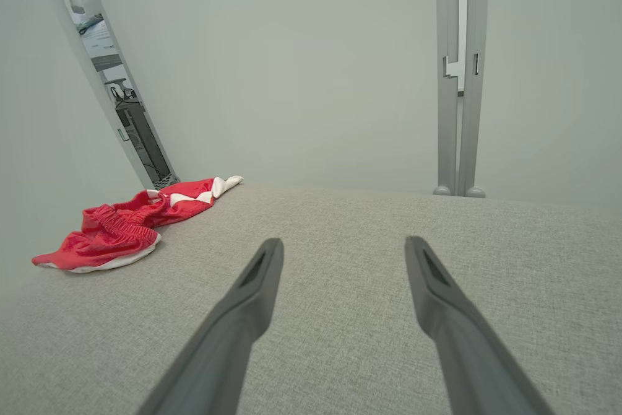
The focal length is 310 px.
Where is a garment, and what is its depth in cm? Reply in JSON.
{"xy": [117, 237], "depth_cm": 36.1}
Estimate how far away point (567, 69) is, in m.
0.49
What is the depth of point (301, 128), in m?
0.80
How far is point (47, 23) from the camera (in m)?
0.67
